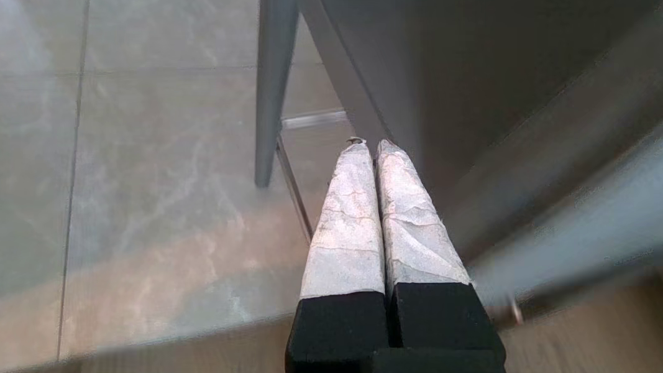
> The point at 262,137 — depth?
Approximately 67.3 cm
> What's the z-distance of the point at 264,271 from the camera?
Approximately 78.8 cm
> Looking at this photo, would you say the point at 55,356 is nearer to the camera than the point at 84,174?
Yes
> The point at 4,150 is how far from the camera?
Approximately 81.6 cm
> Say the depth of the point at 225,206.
Approximately 84.3 cm
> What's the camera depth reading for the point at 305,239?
Approximately 83.3 cm
